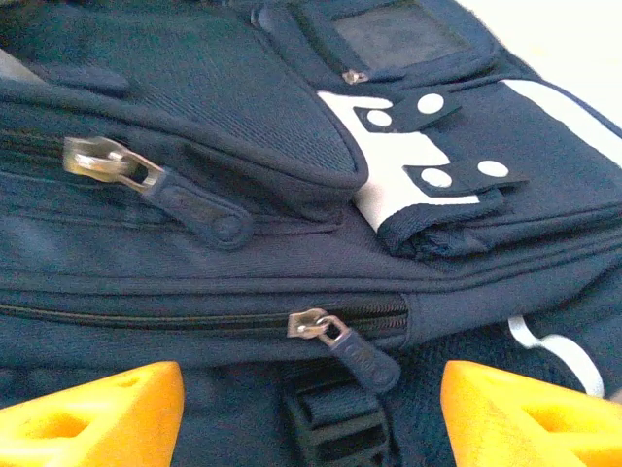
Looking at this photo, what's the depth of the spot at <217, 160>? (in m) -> 0.108 m
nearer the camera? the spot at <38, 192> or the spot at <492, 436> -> the spot at <492, 436>
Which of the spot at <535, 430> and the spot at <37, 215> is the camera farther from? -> the spot at <37, 215>
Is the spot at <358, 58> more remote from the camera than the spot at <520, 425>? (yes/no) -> yes
